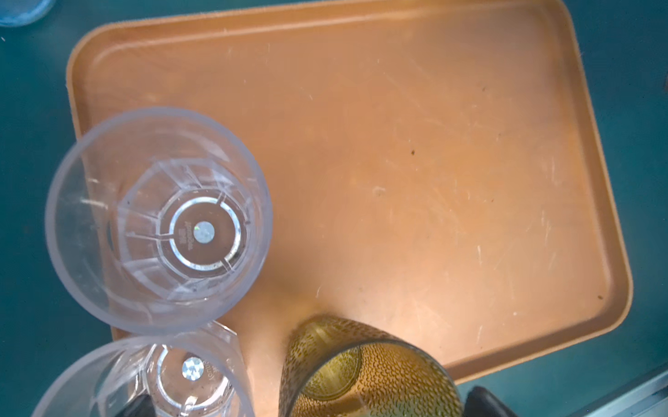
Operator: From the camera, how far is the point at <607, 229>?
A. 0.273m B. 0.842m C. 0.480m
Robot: A
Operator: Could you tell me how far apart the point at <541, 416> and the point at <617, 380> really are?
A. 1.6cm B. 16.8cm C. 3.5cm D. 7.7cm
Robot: D
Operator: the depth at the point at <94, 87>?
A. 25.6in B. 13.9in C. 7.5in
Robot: C
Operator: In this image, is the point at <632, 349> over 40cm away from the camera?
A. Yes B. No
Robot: B
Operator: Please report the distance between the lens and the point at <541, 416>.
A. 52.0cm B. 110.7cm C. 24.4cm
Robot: C
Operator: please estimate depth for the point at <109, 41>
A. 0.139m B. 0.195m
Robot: B
